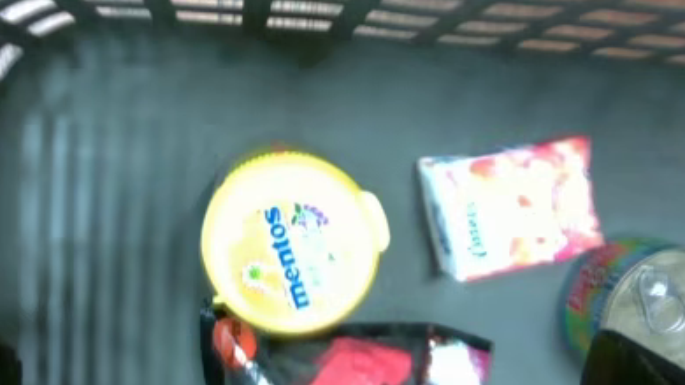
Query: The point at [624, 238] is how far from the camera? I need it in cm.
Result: It's roughly 30.0 cm from the lens.
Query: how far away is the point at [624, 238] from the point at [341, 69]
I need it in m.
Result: Around 0.168 m, point to point.
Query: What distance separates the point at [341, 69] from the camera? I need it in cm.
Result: Roughly 25.8 cm from the viewpoint.
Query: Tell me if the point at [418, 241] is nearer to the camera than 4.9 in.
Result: No.
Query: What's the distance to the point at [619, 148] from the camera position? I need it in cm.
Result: 29.1 cm or so.
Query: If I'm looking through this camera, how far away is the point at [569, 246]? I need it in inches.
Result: Estimated at 10.1 in.
